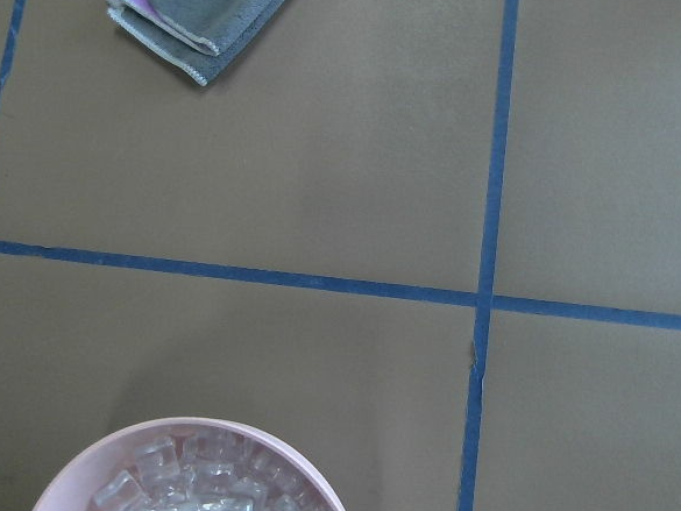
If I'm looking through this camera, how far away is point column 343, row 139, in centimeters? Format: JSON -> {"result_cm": 40.6}
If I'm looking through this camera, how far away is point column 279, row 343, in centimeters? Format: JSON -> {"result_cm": 39.3}
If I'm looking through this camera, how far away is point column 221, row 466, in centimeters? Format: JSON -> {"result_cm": 33.6}
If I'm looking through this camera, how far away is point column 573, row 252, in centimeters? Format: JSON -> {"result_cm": 37.8}
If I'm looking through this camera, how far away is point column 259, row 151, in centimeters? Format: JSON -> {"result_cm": 41.2}
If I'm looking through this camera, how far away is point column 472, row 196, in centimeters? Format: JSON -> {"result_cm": 39.0}
